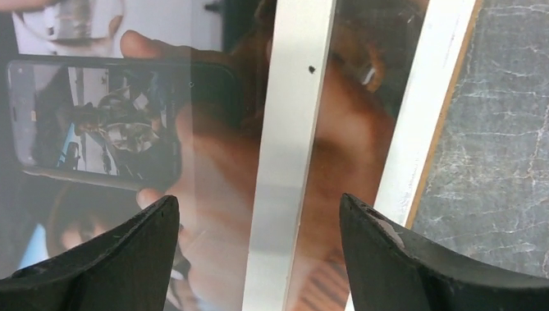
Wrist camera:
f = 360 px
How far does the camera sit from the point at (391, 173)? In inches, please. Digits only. 6.5
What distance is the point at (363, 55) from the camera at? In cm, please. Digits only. 15.2
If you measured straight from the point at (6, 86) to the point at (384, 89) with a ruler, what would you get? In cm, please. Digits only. 20.7
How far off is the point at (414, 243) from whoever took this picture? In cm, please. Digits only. 9.3
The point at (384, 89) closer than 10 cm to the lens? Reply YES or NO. NO
